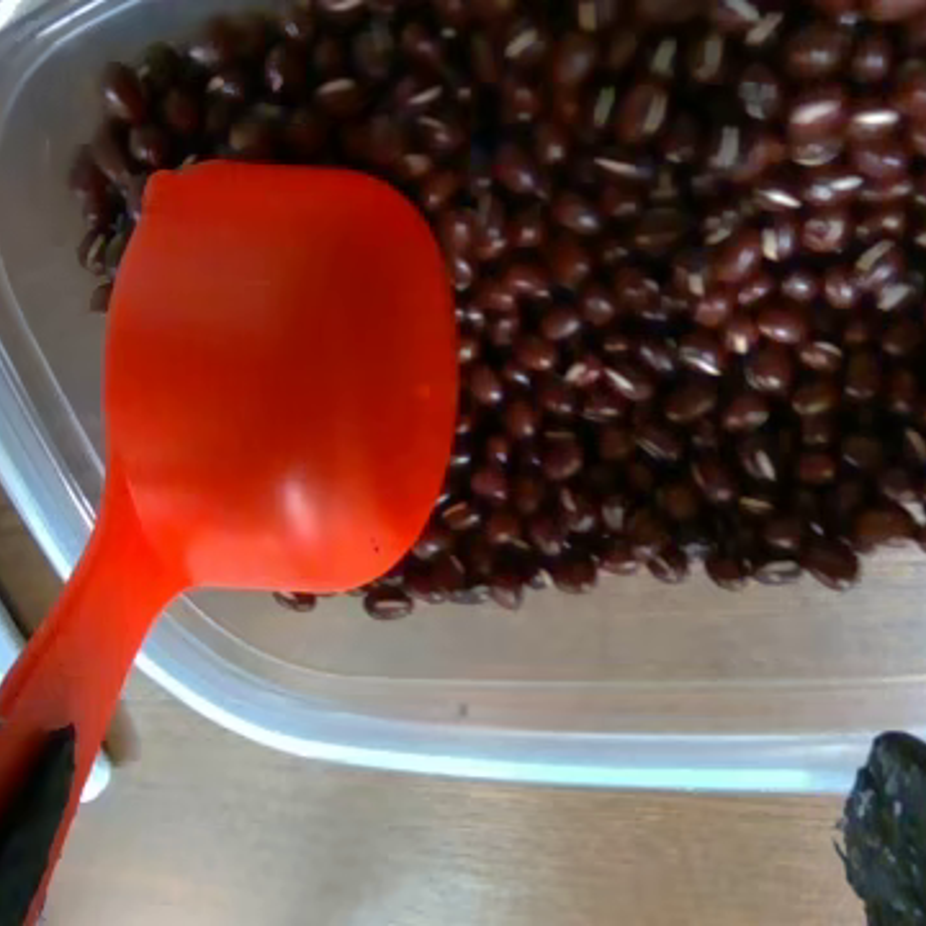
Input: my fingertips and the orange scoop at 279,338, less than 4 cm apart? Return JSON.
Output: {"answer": false}
